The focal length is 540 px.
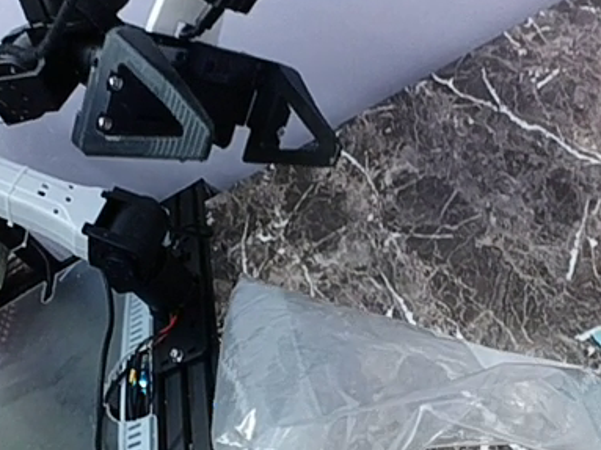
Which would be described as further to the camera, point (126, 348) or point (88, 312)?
point (88, 312)

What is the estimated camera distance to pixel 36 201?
0.499 m

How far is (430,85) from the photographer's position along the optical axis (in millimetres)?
657

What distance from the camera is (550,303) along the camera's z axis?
39.8 cm

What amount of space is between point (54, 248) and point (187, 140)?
662 mm

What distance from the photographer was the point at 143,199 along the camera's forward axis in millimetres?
537

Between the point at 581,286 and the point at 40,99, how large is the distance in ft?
1.440

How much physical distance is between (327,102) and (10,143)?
0.441 m

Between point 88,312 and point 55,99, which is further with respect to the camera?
point 88,312

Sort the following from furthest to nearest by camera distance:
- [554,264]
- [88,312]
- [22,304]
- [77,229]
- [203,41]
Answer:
[22,304] → [88,312] → [77,229] → [554,264] → [203,41]

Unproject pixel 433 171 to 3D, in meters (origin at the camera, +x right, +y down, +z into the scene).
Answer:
(0.142, -0.055, 0.557)

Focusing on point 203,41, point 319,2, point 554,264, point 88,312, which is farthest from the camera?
point 88,312

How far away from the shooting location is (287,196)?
25.57 inches

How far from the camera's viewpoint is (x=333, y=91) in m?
0.710

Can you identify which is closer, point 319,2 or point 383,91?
point 319,2

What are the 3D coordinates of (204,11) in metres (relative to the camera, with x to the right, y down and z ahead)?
(-0.053, -0.121, 0.285)

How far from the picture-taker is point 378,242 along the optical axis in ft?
1.738

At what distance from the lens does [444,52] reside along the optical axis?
2.318 feet

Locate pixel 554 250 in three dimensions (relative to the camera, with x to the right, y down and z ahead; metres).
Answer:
(0.217, 0.023, 0.425)

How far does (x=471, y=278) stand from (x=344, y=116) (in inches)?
14.13

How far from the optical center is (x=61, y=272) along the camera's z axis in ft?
2.588

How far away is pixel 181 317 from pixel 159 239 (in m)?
0.102

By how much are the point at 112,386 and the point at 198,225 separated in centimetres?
23.8
